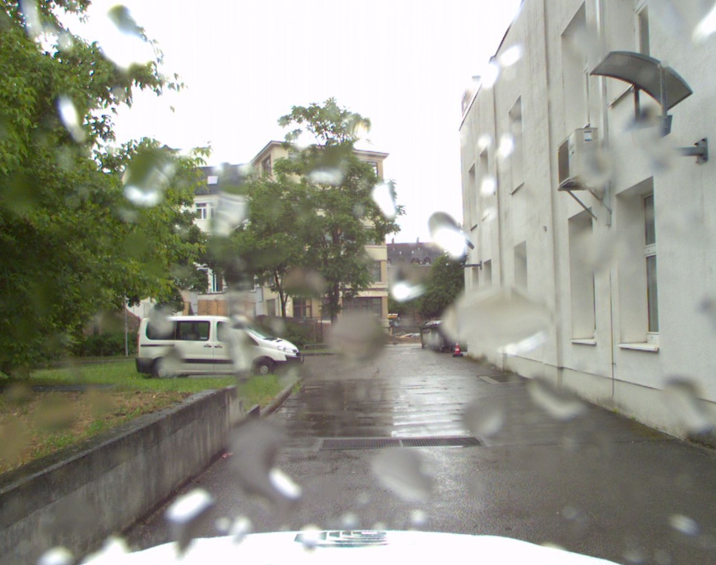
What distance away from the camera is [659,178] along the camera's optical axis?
7531mm

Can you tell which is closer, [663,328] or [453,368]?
[663,328]

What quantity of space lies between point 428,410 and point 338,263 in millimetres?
21909

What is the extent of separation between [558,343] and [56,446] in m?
9.74

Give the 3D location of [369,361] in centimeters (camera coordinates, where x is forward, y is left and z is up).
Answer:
(2078, -33, -294)

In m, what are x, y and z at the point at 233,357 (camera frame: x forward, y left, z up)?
(15.81, 3.60, -2.12)

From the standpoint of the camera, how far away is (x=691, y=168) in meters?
6.83

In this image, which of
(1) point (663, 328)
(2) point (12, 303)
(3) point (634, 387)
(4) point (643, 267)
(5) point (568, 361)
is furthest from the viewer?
(5) point (568, 361)

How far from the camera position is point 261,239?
40.9 meters

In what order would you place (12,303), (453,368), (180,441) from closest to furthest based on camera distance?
(180,441) < (12,303) < (453,368)

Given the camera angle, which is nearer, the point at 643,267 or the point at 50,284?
the point at 50,284

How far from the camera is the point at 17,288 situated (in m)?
6.43

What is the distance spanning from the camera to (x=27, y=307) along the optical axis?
6968 millimetres

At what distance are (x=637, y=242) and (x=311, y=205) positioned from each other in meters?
25.9

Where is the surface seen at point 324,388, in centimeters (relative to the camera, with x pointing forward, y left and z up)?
(1316, 85, -251)

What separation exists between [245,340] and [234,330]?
0.49m

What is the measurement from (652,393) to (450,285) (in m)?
70.1

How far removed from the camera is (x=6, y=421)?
4786 millimetres

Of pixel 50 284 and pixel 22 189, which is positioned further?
pixel 50 284

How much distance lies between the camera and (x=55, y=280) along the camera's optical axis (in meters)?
6.58

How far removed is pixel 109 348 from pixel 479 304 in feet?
66.8

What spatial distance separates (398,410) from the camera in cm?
991

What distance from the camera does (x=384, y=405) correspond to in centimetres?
1062
